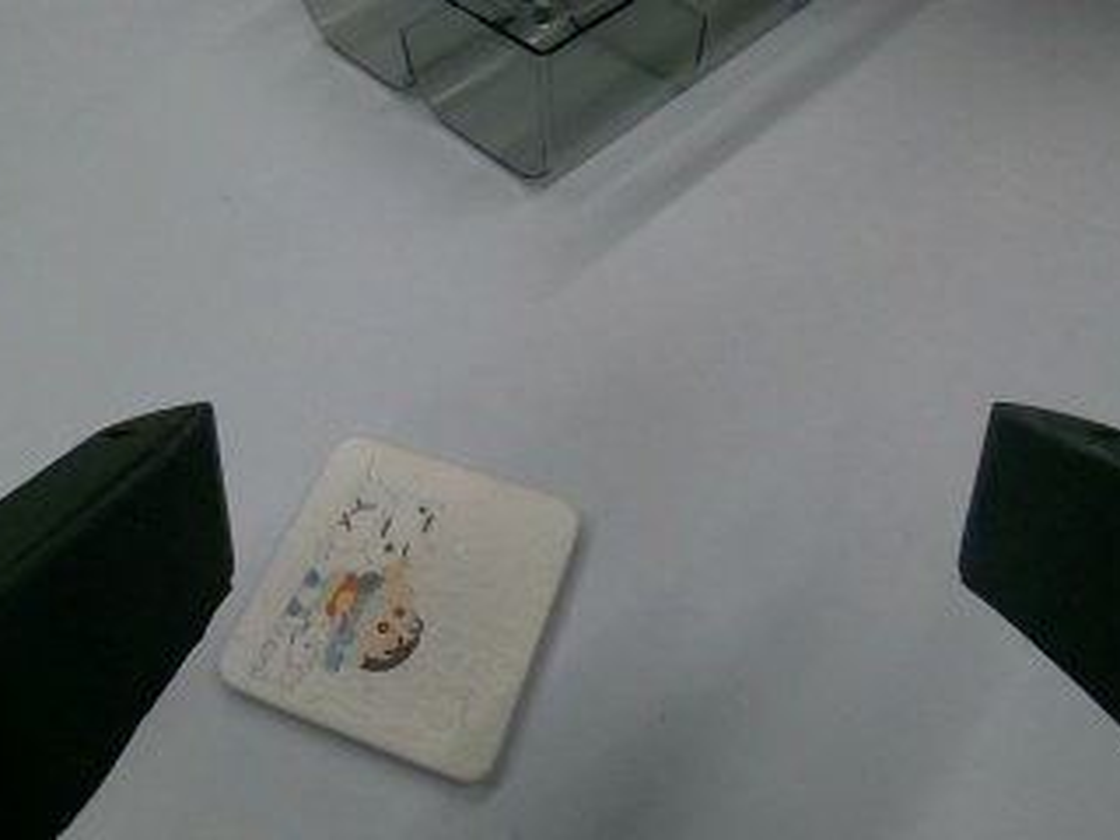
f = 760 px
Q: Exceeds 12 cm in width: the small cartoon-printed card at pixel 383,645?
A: no
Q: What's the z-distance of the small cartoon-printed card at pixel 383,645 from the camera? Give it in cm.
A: The estimated depth of the small cartoon-printed card at pixel 383,645 from the camera is 14.7 cm.
